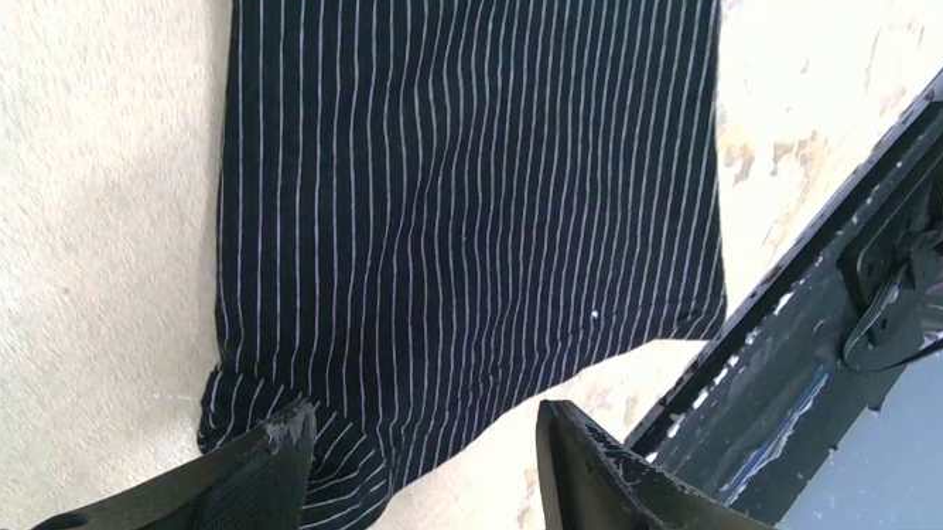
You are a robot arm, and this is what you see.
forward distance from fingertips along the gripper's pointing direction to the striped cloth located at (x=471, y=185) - 8.0 cm
